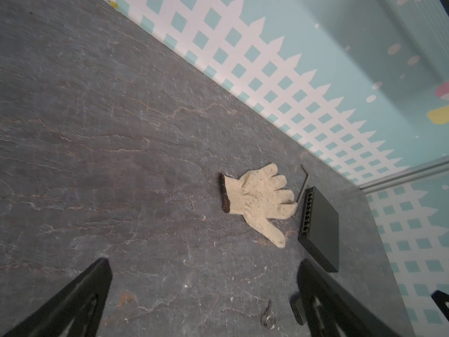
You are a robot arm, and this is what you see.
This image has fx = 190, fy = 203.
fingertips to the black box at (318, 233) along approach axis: 23.9 centimeters
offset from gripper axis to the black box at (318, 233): 25.6 centimeters right, 22.6 centimeters down
